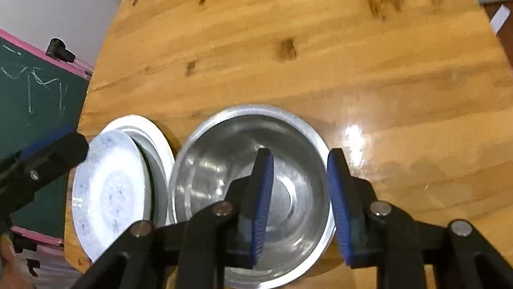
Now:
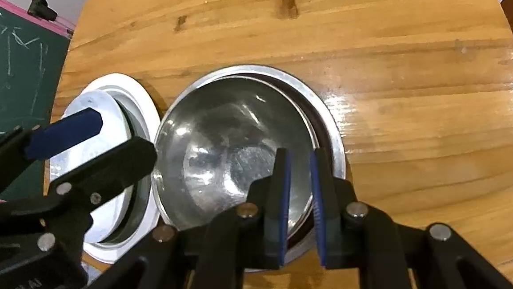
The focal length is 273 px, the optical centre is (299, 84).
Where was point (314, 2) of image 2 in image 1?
[310, 43]
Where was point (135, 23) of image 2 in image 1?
[149, 68]
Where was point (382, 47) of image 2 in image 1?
[374, 82]
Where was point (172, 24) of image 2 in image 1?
[183, 68]
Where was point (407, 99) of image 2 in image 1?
[399, 128]
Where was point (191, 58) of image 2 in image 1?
[201, 101]
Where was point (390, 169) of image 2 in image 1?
[385, 196]
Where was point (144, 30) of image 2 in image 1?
[158, 75]
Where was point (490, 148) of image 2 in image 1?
[485, 169]
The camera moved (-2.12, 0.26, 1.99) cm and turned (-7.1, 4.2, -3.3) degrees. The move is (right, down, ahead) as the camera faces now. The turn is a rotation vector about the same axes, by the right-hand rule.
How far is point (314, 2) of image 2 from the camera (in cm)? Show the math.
Match in image 1: (310, 43)
Lens distortion: small
Corrected for the turn = (310, 43) rotated by (7.1, -4.2, 3.3) degrees = (293, 8)
Shift in x = 293 − 314 = -21 px
Pixels from centre = 293 − 299 = -6 px
Depth = (focal length × move right − pixels from centre × move ahead) / shift = (273 × (-2.12) − (-6) × 1.99) / (-21) = (-578.76 − (-11.94)) / (-21) = -566.82 / (-21) = 27.0 cm
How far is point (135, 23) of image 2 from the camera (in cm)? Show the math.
Match in image 1: (149, 68)
Lens distortion: too large to triangulate
Estimated depth ≈ 33.2 cm
